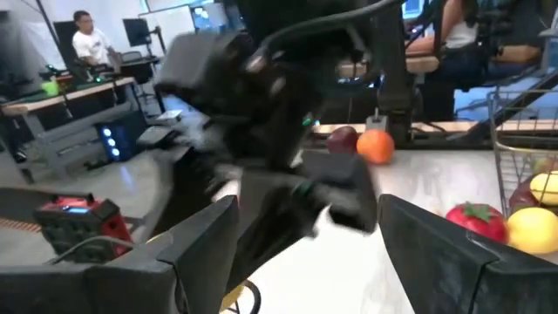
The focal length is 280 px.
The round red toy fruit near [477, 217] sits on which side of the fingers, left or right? right
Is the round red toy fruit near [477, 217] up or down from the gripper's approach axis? down
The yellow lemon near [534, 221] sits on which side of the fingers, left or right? right
